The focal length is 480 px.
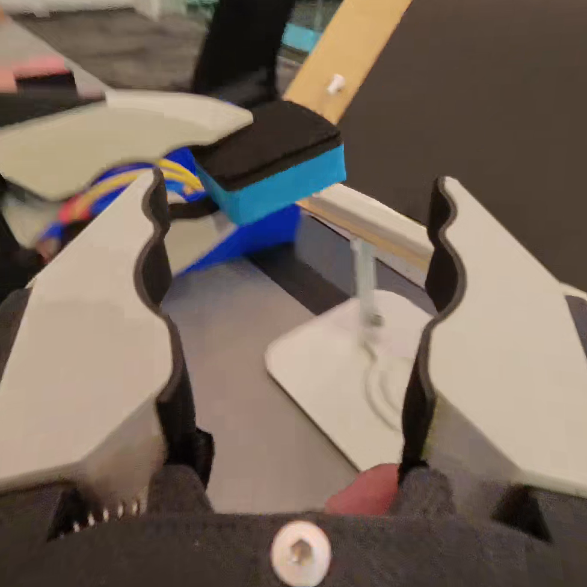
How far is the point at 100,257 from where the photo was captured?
97mm

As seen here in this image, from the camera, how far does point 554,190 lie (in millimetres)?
257

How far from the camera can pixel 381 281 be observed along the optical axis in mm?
523

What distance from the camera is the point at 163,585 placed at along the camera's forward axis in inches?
2.07

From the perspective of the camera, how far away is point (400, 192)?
0.290 m

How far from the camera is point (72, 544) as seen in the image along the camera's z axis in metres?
0.055

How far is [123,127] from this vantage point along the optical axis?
0.532 feet

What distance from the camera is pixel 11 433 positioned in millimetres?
69

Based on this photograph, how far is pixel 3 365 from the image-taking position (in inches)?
3.05
